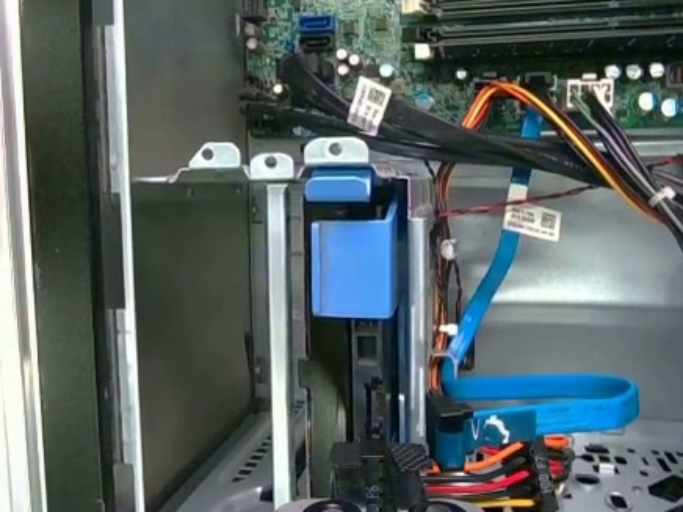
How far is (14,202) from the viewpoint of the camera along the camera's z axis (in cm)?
37.1

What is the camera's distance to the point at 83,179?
16.3 cm

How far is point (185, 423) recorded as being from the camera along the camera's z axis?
24.0cm

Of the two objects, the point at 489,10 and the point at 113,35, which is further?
the point at 489,10

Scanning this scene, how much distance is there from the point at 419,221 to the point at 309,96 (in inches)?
4.01

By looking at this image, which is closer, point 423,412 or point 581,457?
point 423,412

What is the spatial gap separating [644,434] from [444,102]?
191 millimetres

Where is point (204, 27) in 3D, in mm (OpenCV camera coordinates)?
(-57, -95, 253)

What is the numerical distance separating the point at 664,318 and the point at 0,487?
0.40m

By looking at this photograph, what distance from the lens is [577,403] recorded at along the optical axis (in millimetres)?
179

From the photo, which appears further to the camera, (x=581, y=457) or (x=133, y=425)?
(x=581, y=457)

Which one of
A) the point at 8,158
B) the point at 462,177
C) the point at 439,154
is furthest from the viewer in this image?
the point at 8,158

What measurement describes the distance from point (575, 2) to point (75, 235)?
0.760 feet

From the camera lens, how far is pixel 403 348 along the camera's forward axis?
17.8cm

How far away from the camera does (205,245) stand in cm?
27.3

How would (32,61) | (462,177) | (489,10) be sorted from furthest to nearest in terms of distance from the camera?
(462,177) > (489,10) > (32,61)

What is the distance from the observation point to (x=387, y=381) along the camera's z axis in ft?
0.58

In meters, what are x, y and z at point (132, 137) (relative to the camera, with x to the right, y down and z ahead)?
(-0.063, -0.036, 0.185)

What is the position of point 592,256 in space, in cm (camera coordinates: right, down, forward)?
(12.4, 0.0, 30.6)

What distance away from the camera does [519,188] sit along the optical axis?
25.3 cm

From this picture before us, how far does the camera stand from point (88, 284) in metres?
0.17

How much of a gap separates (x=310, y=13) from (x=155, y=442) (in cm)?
20.8

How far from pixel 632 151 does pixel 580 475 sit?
14.3 cm
